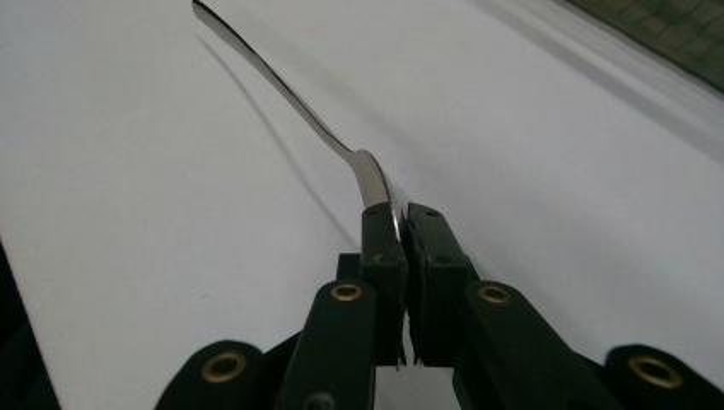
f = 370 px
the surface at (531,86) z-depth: 6.3 inches.
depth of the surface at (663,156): 5.5 inches.
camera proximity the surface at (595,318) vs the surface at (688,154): The surface at (595,318).
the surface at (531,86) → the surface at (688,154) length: 2.5 inches.
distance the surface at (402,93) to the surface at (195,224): 4.0 inches.
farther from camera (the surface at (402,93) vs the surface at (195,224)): The surface at (402,93).
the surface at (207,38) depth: 7.5 inches.
